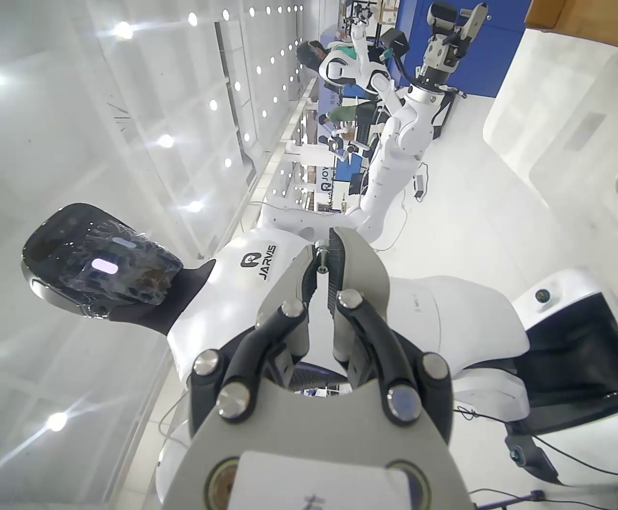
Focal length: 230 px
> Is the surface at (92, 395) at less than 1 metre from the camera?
No.
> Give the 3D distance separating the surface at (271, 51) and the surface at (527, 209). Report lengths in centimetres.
It comes to 698.3 centimetres.
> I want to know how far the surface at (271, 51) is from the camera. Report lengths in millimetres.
Around 5741 millimetres.
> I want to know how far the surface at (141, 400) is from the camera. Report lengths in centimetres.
That's 375.9 centimetres.
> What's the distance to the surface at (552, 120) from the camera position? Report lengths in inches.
Around 16.9 inches.
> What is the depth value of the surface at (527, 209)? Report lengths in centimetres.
The camera is 126.1 centimetres from the surface at (527, 209).
